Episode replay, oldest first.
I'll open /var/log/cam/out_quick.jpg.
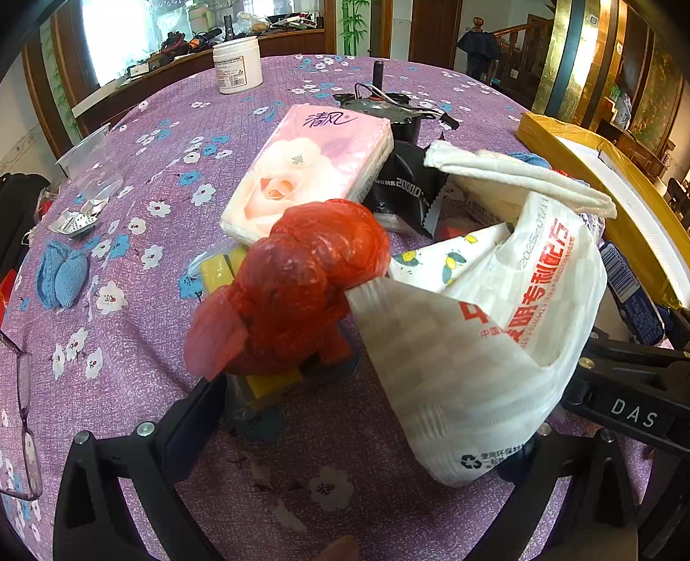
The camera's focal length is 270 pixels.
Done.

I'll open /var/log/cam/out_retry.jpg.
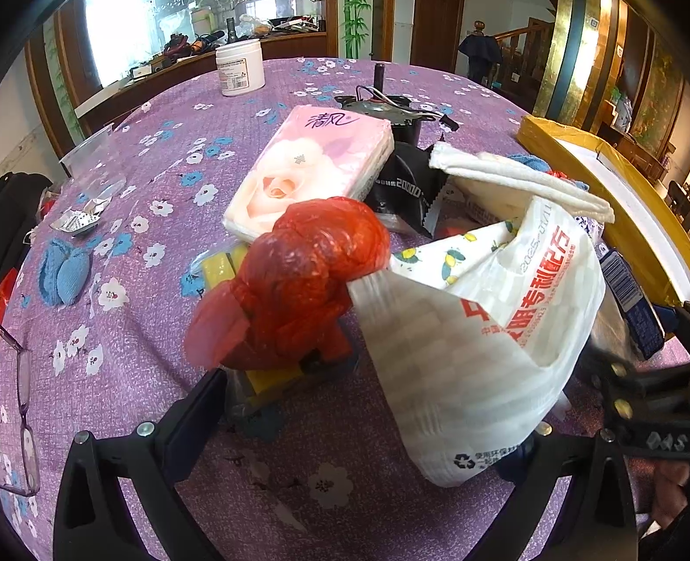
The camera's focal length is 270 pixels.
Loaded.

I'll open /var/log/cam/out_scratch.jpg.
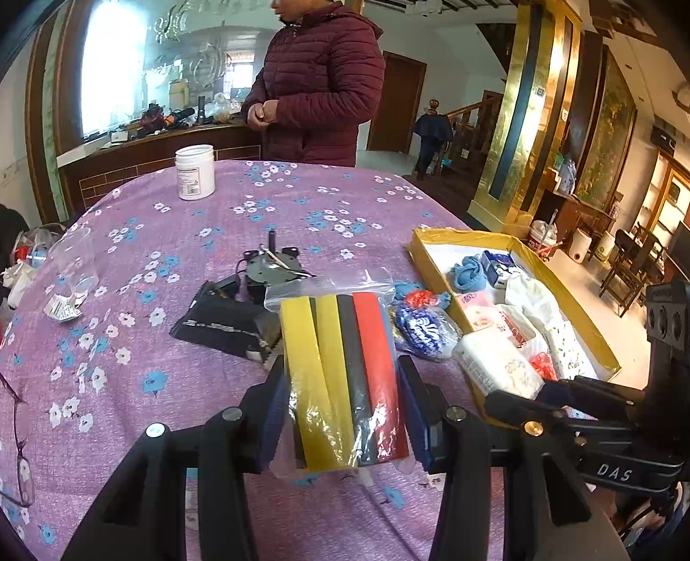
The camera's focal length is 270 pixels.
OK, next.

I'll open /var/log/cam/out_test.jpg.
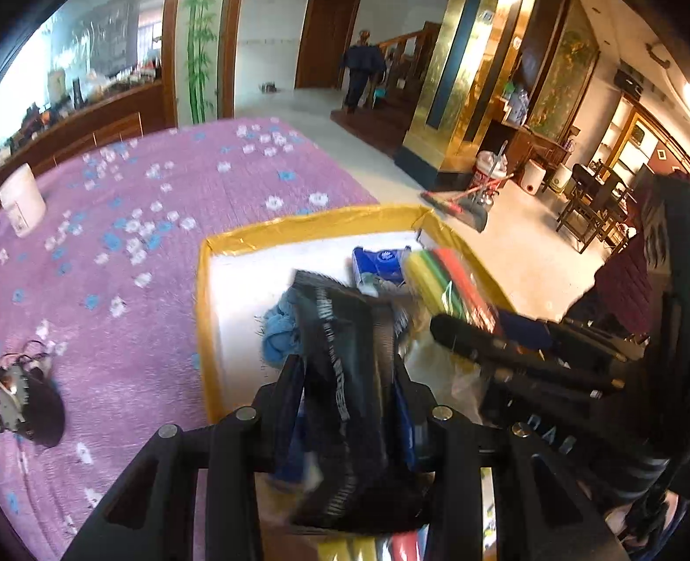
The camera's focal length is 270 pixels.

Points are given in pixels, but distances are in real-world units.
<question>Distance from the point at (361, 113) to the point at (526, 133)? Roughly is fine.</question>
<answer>Best guess: 181 cm.</answer>
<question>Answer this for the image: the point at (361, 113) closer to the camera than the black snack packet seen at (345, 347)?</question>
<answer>no</answer>
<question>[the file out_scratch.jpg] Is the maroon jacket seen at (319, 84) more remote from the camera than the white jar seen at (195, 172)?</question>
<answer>yes</answer>
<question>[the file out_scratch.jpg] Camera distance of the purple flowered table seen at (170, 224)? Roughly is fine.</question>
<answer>That's 41 cm.</answer>
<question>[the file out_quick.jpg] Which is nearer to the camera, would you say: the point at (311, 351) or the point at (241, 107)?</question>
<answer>The point at (311, 351) is in front.</answer>
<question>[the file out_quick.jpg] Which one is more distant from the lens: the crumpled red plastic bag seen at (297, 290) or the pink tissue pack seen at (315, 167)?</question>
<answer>The pink tissue pack is further away.</answer>
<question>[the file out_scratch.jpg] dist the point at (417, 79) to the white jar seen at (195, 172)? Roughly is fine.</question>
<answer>Roughly 521 cm.</answer>
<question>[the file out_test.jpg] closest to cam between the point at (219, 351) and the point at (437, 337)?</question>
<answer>The point at (437, 337) is closest.</answer>
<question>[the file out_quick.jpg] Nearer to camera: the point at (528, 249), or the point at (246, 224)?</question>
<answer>That would be the point at (528, 249).</answer>
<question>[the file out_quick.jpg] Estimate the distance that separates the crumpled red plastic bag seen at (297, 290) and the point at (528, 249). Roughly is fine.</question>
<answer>Straight line: 8 cm.</answer>
